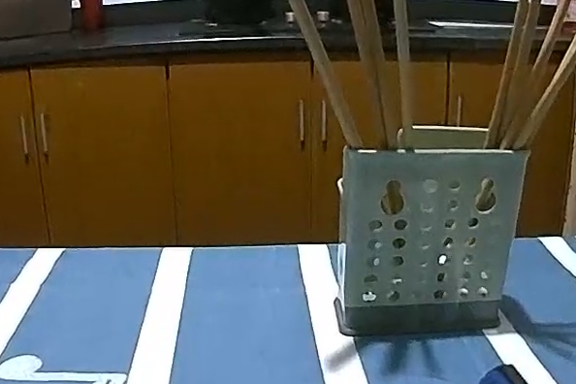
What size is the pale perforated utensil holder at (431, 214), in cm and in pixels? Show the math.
True size ≈ 15.7 cm
Edge pixels: (429, 333), (435, 127)
Apparent size = sqrt((435 - 429)^2 + (333 - 127)^2) = 206 px
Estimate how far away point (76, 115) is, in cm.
156.4
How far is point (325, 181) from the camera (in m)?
1.626
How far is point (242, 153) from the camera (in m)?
1.600
